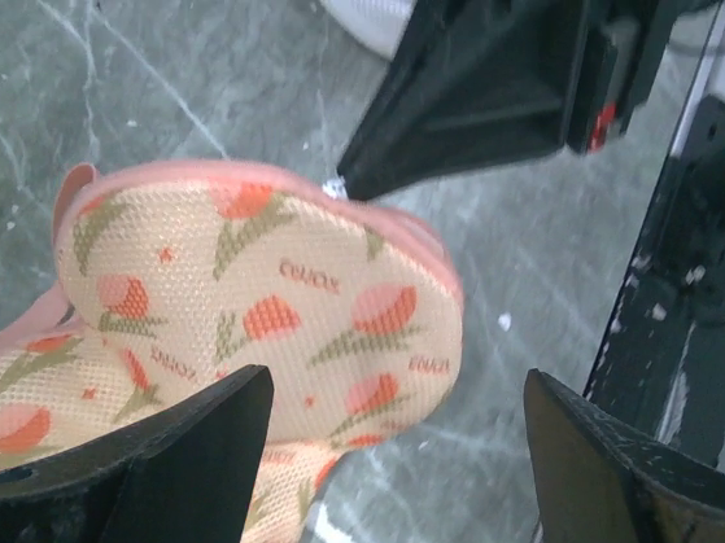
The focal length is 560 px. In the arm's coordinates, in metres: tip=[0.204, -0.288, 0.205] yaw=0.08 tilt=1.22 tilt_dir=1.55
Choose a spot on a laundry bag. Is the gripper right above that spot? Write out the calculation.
Laundry bag: pixel (248, 311)
Where the gripper would land: (336, 427)
Error right in the picture: about -0.042 m
Error up in the picture: about 0.036 m
Picture right, in the arm's axes = (cos(yaw), sin(yaw)) = (cos(0.08), sin(0.08)) = (0.997, 0.080)
Picture up, in the arm's axes = (-sin(yaw), cos(yaw)) = (-0.080, 0.997)
Move = error right * picture right + error up * picture up = -0.042 * (0.997, 0.080) + 0.036 * (-0.080, 0.997) = (-0.045, 0.033) m
Target = tip + move = (0.204, -0.288) + (-0.045, 0.033) = (0.159, -0.255) m
Length of the move = sqrt((-0.045)^2 + 0.033^2) = 0.056 m
Lined up (within 0.02 m)? 0.056 >= 0.02, so no
